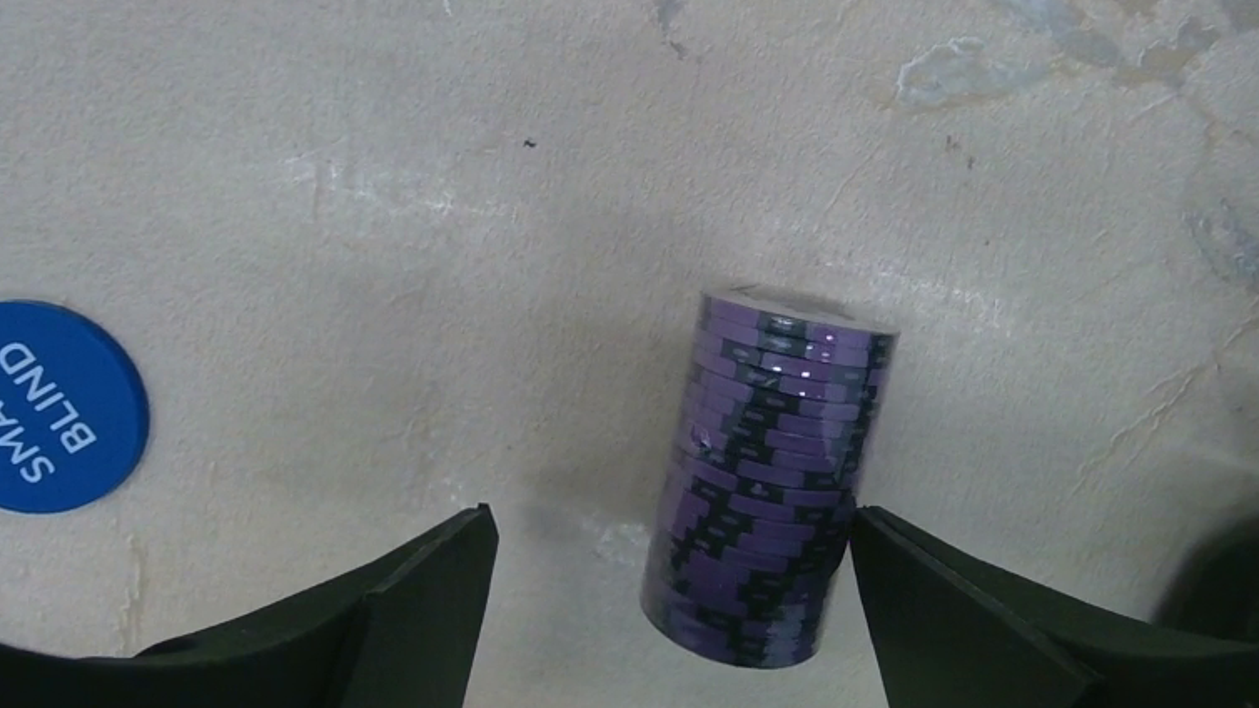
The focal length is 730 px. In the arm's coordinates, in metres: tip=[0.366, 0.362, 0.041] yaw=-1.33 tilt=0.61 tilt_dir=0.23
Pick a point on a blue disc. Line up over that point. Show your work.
Blue disc: pixel (54, 389)
Going straight down, the gripper lands at: (672, 517)
Error right in the picture ~ -0.139 m
Error up in the picture ~ 0.023 m
Picture right, in the arm's axes = (cos(yaw), sin(yaw)) = (cos(-1.33), sin(-1.33)) = (0.238, -0.971)
Picture up, in the arm's axes = (-sin(yaw), cos(yaw)) = (0.971, 0.238)
Move = error right * picture right + error up * picture up = -0.139 * (0.238, -0.971) + 0.023 * (0.971, 0.238) = (-0.011, 0.140) m
Goal = tip + move = (0.366, 0.362) + (-0.011, 0.140) = (0.355, 0.502) m
Length of the move = sqrt((-0.011)**2 + 0.140**2) = 0.140 m
Lined up before moving (within 0.02 m)? 0.140 >= 0.02, so no
